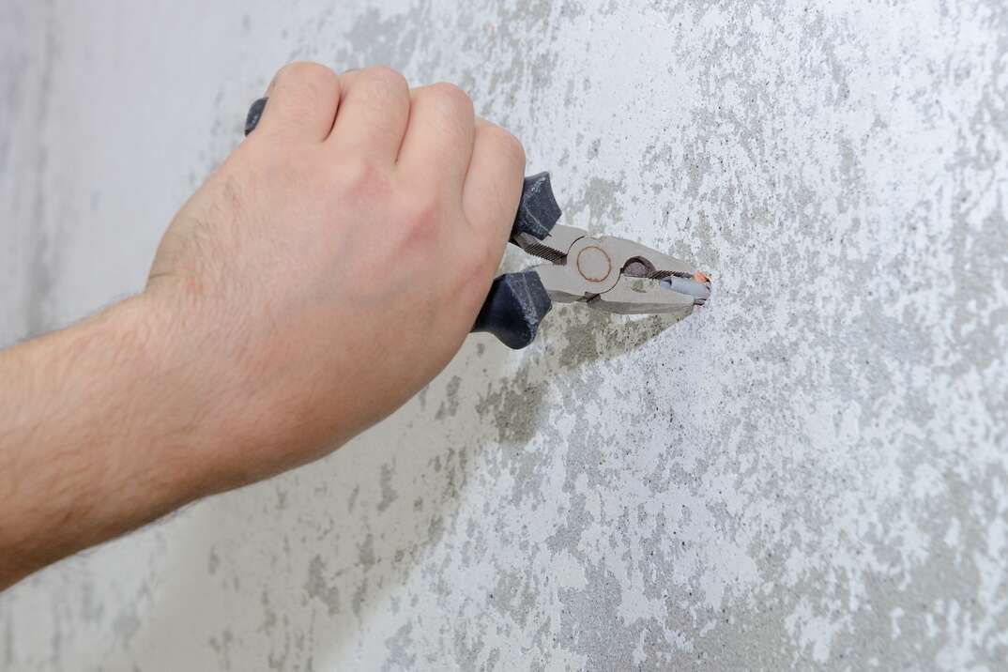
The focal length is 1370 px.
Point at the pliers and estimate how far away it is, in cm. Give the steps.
Location: (572, 267)
Endpoints: (245, 134), (700, 303)
Size in the image = sqrt((700 - 245)**2 + (303 - 134)**2) = 485 px
Actual size ~ 16.5 cm
Depth = focal length * actual size / size in the image = 1370 * 16.5 / 485 = 46.6 cm
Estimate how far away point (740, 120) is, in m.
0.47
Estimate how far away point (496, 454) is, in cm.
54.7
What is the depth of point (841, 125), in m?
0.45
